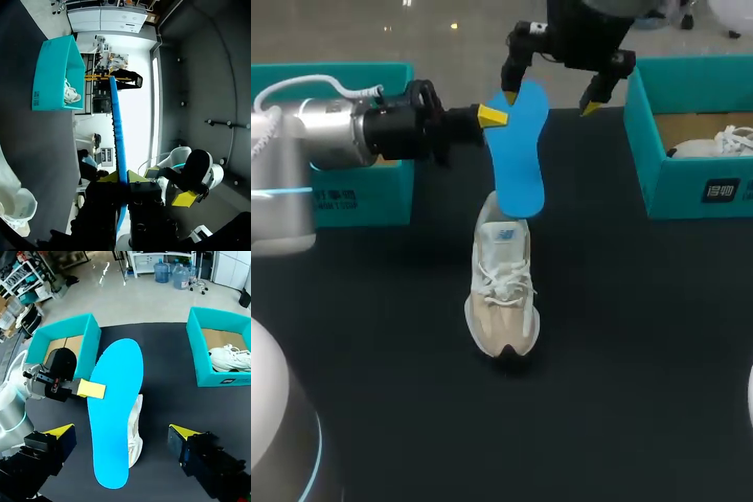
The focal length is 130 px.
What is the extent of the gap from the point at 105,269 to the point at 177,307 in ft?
8.12

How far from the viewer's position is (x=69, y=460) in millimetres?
436

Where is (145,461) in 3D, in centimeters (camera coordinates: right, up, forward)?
(7.2, -30.8, 39.2)

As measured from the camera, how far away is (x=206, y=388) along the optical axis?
17.32 inches

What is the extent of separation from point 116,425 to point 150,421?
0.990 feet

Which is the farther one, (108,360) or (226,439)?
(226,439)

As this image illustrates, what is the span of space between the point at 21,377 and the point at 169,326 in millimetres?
624

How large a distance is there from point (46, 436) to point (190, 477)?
1.715 feet

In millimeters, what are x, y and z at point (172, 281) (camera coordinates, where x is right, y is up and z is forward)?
(907, 1819, 1860)

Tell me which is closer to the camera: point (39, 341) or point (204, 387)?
point (204, 387)

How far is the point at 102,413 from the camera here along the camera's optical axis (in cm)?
18.6

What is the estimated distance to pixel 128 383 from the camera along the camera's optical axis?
0.19 metres

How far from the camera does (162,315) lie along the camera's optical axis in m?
1.61

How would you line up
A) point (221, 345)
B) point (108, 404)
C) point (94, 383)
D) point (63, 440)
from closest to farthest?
point (63, 440) → point (108, 404) → point (94, 383) → point (221, 345)

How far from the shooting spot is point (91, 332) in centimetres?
51.5

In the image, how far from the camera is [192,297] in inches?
64.52

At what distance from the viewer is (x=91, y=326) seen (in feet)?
1.68

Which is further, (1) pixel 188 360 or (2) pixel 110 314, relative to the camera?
(2) pixel 110 314

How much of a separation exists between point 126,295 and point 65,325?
1789mm

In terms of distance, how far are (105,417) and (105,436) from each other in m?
0.03

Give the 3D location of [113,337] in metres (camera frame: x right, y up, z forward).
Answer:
(-0.057, 0.185, 0.602)

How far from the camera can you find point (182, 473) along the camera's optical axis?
0.34m

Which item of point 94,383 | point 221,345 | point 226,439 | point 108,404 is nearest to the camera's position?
point 108,404
